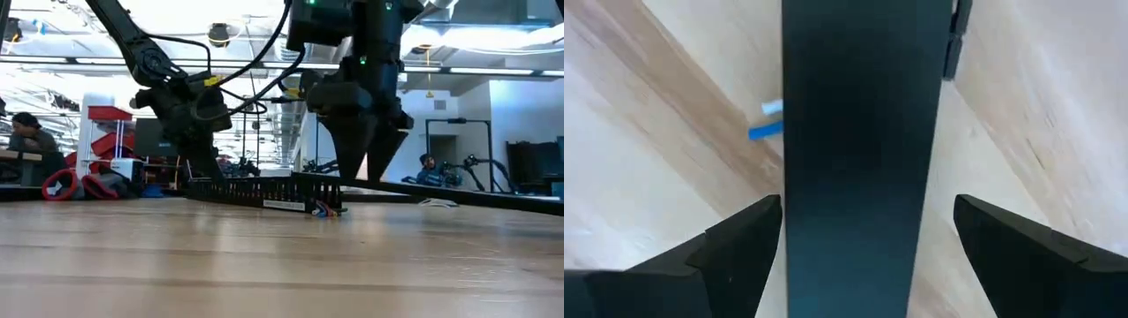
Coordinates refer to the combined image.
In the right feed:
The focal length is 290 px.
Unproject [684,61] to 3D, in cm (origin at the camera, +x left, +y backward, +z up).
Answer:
(7.4, -13.1, 4.5)

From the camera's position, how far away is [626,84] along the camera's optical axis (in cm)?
13.2

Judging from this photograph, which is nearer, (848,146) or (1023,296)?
(1023,296)

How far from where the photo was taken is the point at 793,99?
0.128m

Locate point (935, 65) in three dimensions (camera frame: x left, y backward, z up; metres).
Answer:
(-0.040, -0.127, 0.041)

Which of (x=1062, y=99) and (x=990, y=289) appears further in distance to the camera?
(x=1062, y=99)

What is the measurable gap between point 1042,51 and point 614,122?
0.678 ft

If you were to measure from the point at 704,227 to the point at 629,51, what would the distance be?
9.0 centimetres

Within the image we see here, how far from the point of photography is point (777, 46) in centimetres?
13.1

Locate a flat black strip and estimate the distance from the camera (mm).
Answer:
[859,159], 136 mm

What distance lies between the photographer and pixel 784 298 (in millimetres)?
160

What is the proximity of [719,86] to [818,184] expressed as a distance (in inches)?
2.57

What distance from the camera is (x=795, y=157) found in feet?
0.441

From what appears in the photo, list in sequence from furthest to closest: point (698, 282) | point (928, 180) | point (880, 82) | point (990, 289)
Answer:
point (928, 180), point (880, 82), point (990, 289), point (698, 282)

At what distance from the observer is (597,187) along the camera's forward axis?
142mm

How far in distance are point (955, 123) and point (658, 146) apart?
0.479ft

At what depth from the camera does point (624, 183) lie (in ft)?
0.467

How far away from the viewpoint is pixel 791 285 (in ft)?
0.500
